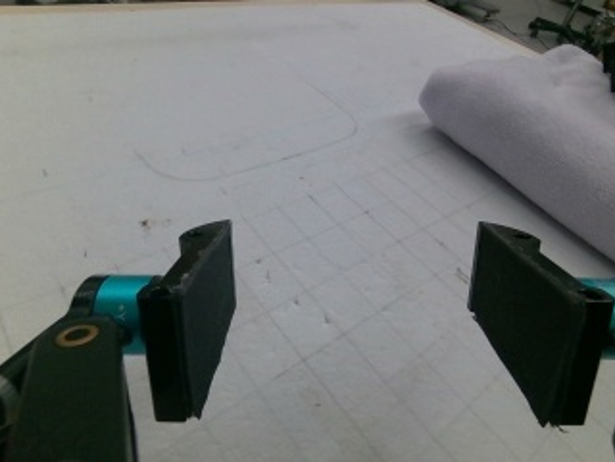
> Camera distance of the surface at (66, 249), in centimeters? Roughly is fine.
17cm
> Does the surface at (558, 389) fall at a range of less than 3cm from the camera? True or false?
false
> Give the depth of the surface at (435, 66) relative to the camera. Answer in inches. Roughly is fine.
15in
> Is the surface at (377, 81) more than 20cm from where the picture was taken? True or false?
true
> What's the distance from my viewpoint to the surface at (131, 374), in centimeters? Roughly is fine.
12cm
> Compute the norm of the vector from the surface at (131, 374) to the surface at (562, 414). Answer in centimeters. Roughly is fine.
11cm
